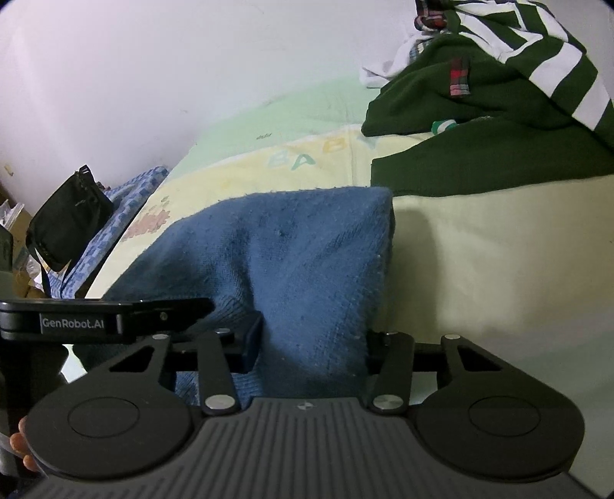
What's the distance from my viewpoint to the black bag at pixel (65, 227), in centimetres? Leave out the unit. 49.4
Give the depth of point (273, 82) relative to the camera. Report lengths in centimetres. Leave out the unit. 54.1
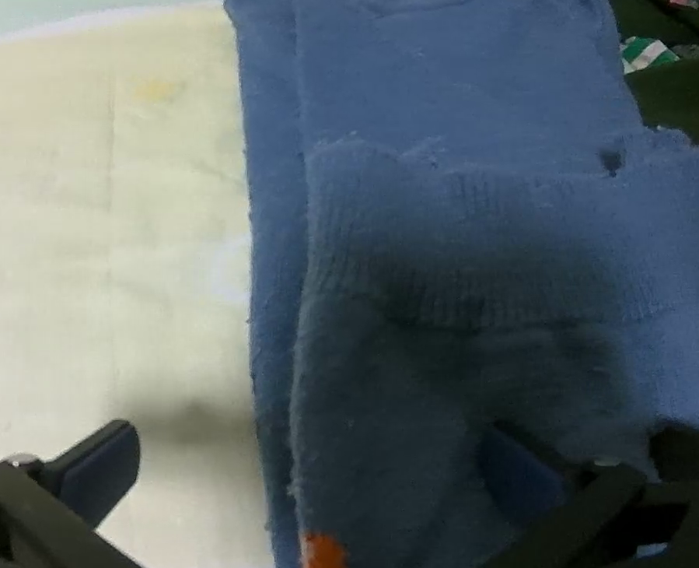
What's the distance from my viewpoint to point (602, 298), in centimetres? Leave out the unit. 15.7
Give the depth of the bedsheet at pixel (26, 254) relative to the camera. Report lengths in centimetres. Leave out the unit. 21.3
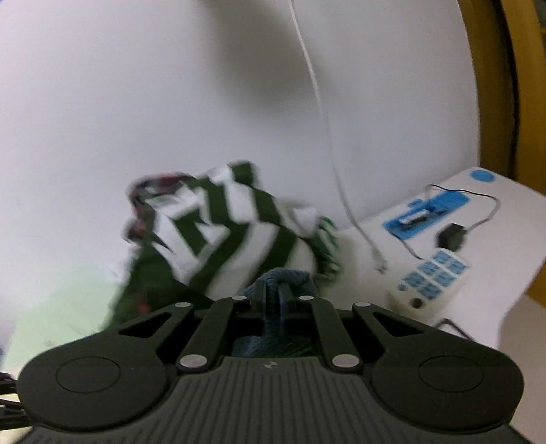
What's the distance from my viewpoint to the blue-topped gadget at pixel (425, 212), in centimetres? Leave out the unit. 58.6
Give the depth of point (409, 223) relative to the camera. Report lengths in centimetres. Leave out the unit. 56.6
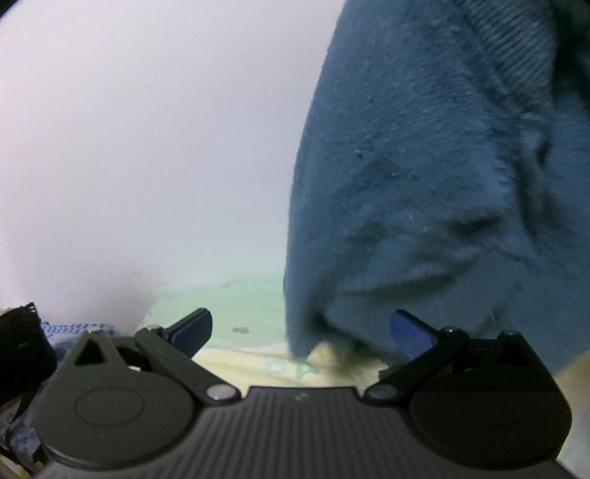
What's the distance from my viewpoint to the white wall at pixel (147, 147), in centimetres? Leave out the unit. 52.4
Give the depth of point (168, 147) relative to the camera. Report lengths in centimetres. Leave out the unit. 53.0
